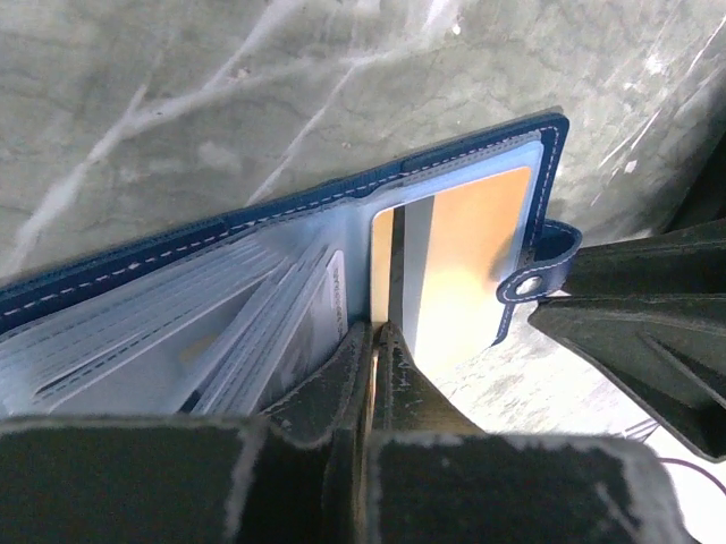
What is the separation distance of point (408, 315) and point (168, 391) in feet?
0.24

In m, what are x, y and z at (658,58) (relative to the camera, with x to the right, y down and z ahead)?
(0.095, -0.068, 0.149)

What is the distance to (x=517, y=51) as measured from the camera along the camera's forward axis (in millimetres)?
118

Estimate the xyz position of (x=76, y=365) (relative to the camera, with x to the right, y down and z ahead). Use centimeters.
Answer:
(-5.4, 1.8, 9.6)

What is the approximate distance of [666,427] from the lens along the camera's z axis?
0.17 m

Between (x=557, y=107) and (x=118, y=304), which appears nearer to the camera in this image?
(x=118, y=304)

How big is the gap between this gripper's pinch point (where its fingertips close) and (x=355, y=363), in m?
0.04

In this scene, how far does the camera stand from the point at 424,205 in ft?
0.42

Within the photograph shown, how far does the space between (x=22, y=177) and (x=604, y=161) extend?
168 millimetres

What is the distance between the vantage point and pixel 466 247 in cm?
14.9

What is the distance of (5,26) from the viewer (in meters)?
0.07

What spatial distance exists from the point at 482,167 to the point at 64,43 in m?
0.10

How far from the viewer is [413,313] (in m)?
0.15

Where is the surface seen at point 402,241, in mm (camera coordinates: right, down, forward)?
(11, -8, 132)

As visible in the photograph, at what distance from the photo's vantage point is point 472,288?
0.16 m

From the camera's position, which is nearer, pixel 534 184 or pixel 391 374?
pixel 391 374

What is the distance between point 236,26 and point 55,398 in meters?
0.08

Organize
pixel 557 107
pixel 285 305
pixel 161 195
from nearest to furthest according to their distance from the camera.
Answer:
pixel 161 195, pixel 285 305, pixel 557 107

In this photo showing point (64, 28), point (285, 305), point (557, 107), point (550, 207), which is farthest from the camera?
point (550, 207)

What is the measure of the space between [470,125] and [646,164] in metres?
0.11

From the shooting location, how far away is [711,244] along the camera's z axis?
0.502 feet

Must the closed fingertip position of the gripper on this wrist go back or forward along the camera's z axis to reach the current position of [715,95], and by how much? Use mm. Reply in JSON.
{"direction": "forward", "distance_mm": 34}

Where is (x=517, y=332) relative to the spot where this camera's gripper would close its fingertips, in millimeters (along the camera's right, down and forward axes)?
(66, 10, 73)

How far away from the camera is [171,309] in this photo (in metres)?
0.10

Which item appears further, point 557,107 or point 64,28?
point 557,107

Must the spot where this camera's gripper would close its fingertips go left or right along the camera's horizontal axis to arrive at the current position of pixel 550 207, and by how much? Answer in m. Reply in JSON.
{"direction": "right", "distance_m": 0.062}
